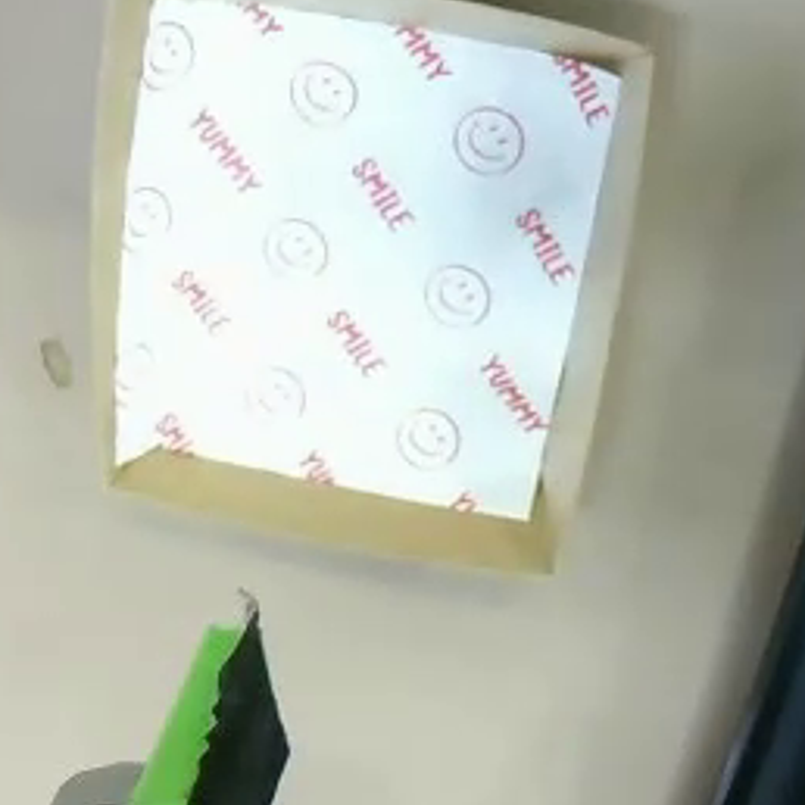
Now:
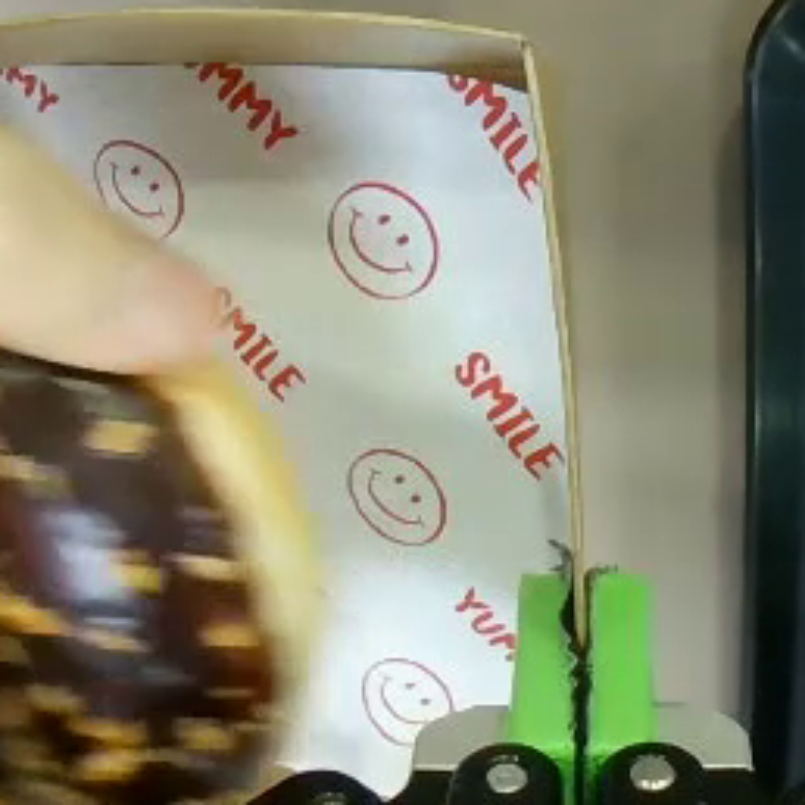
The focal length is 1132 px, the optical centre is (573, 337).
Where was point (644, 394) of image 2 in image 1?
[706, 438]
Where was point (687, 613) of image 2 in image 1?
[685, 658]
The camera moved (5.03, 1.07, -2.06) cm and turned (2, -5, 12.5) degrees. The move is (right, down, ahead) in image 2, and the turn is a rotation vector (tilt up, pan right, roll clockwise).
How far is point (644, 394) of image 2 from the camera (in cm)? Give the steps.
In image 1: (706, 438)
Lens distortion: small
Corrected for the turn = (706, 438) rotated by (-2, 5, -12.5) degrees = (831, 437)
Shift in x = 831 - 644 = 187 px
Pixels from centre = 831 - 573 = 258 px
Depth = (focal length × move right - pixels from centre × move ahead) / shift = (1132 × 5.03 - 258 × (-2.06)) / 187 = (5693.96 - (-531.48)) / 187 = 6225.44 / 187 = 33.3 cm
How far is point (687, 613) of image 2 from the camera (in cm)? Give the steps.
In image 1: (685, 658)
Lens distortion: too large to triangulate
Estimated depth ≈ 35.7 cm
